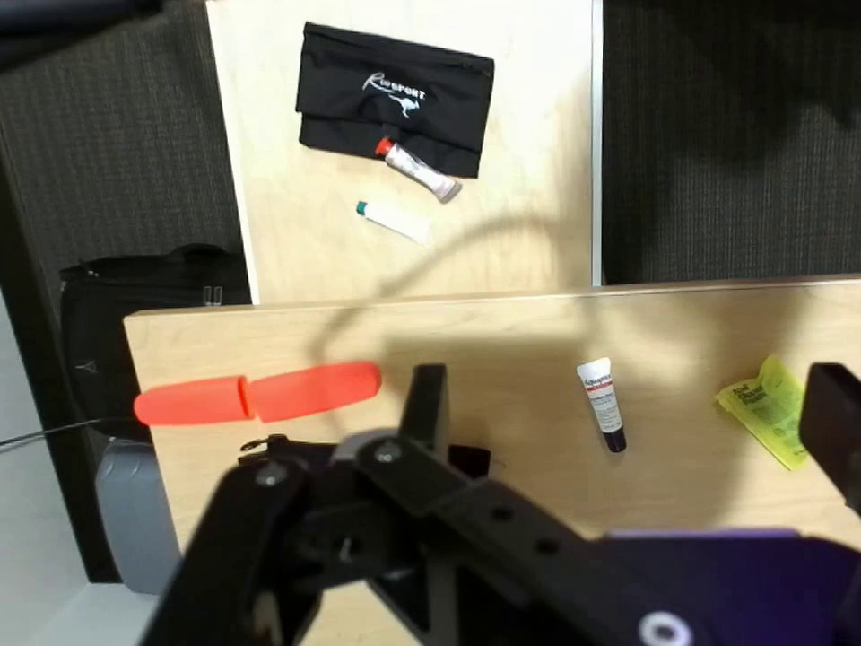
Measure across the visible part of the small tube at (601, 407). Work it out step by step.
Real size ≈ 8.3 cm
Edges: (592, 361), (611, 452)
Size in the image = √((611 - 592)² + (452 - 361)²) = 93 px
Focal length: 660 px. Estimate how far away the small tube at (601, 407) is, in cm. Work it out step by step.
Distance from the camera = focal length · real size / size in the image = 660 · 8.3 / 93 = 58.9 cm
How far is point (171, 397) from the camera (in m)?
0.608
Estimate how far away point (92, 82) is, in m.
1.243
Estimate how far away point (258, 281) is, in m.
0.652
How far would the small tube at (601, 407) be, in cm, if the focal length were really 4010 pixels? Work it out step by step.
Distance from the camera = focal length · real size / size in the image = 4010 · 8.3 / 93 = 357.9 cm
